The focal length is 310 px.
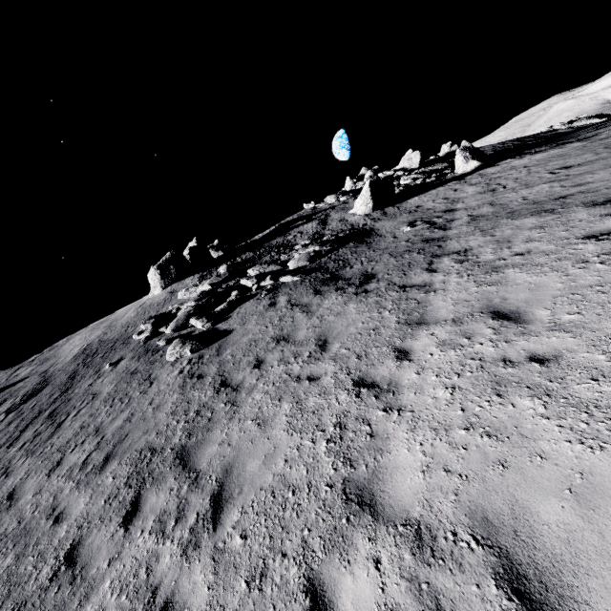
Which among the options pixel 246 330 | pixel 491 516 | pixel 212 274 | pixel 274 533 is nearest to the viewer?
pixel 491 516

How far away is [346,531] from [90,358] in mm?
15763

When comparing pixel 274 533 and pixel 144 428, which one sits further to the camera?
pixel 144 428

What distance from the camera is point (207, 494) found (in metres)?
5.16

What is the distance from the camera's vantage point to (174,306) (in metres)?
16.7

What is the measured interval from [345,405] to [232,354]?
17.1 ft

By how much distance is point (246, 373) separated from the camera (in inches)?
328

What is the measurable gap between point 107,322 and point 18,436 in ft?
36.8

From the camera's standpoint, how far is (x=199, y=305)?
15000 millimetres

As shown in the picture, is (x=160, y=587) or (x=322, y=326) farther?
(x=322, y=326)

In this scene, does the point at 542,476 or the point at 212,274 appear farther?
the point at 212,274

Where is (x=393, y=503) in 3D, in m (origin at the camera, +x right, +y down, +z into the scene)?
(1.04, 2.33, 3.59)

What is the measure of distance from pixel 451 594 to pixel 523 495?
3.67ft

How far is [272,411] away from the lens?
6.37 meters

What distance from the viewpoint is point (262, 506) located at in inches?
175

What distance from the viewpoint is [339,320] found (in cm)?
886

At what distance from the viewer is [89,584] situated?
4.60 metres

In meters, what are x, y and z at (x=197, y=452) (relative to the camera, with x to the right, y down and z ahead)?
(-2.24, 3.03, 6.31)

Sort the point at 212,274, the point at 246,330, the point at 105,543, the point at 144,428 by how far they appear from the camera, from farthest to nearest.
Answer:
the point at 212,274 → the point at 246,330 → the point at 144,428 → the point at 105,543

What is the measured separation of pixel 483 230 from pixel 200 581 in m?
11.3

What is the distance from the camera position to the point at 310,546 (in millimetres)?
3631

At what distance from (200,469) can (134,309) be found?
17.8 m

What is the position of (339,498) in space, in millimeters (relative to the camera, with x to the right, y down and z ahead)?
(443, 2529, 3996)
